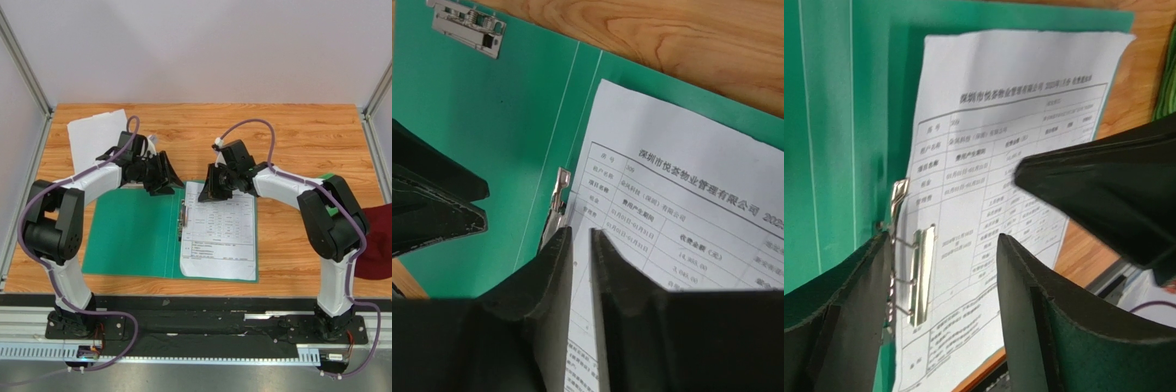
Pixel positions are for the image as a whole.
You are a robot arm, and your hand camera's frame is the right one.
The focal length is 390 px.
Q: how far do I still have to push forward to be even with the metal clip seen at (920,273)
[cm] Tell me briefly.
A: About 3.6 cm along the axis.
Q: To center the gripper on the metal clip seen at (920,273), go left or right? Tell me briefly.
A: Left!
